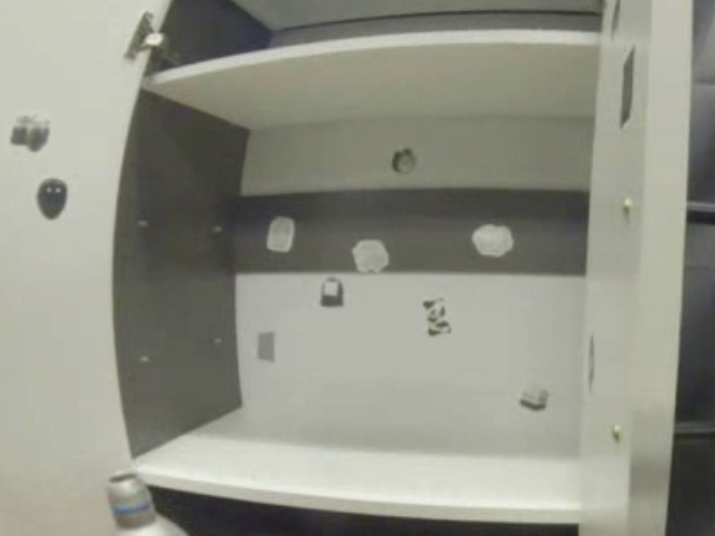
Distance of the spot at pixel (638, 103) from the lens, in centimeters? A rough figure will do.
~19 cm
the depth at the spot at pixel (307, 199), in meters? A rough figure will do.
~0.80 m
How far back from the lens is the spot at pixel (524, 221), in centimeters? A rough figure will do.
~71 cm
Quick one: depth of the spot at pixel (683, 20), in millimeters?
~174 mm
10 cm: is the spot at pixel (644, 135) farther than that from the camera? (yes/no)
Yes
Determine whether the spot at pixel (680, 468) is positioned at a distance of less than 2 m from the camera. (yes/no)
Yes
